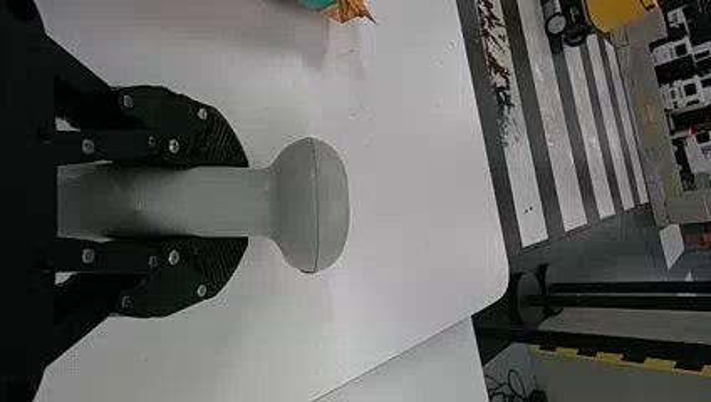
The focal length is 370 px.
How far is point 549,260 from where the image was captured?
2.38 metres

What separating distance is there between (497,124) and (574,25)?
161.6 centimetres

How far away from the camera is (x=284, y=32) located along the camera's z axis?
28.5 centimetres

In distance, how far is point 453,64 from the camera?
0.45 metres

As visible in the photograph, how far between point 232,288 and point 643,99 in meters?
7.10

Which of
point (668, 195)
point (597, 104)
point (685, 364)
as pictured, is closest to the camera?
point (685, 364)

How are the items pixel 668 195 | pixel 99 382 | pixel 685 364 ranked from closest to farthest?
1. pixel 99 382
2. pixel 685 364
3. pixel 668 195

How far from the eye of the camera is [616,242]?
3511 millimetres

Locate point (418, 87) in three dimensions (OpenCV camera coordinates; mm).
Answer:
(62, -121, 393)

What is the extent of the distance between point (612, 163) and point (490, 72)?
2.56 metres

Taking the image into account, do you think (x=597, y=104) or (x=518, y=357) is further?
(x=597, y=104)

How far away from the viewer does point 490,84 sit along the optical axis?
223.0 centimetres

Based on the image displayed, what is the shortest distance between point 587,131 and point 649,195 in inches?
96.79

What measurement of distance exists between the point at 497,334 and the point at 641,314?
1429 millimetres

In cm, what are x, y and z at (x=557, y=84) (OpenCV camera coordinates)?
(167.8, -98.5, 309.4)

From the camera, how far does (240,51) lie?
0.26 metres

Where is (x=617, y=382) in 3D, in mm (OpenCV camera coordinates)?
(1213, 868, 1705)

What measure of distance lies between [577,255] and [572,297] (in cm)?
108.4

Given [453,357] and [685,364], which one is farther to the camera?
[685,364]

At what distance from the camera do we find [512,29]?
103.16 inches

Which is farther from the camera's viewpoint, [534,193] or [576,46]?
[576,46]

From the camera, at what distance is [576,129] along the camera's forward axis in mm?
3222

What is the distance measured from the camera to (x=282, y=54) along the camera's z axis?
28.0 cm
